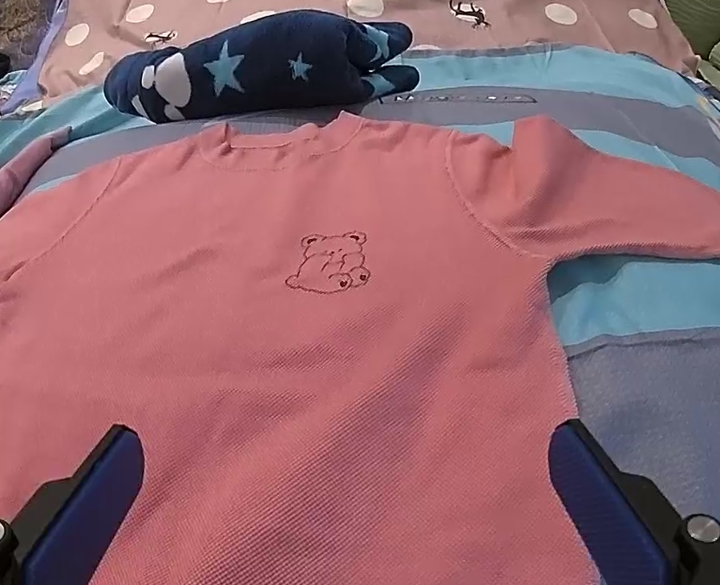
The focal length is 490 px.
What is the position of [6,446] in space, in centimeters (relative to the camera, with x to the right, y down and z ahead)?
(-19.6, 8.7, 21.4)

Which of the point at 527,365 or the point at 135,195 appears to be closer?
the point at 527,365

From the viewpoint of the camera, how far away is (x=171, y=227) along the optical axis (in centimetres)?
34.0

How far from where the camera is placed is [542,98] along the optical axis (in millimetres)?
481

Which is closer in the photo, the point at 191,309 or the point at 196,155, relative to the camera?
the point at 191,309

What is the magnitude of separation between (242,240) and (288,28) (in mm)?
245

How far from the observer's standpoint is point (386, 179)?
1.186 feet

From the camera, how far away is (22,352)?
26.3cm

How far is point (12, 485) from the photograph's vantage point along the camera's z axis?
19.8 cm

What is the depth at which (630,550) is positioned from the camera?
0.069 m

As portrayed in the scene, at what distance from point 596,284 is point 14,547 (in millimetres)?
295

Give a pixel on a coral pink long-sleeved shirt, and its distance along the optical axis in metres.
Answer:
(277, 367), 0.246 metres

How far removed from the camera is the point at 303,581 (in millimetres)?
162

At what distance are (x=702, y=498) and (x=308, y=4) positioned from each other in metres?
0.958

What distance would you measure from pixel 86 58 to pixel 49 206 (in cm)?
74.5

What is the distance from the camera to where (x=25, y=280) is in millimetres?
311

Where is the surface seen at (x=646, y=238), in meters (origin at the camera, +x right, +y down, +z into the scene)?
(0.192, -0.036, 0.290)
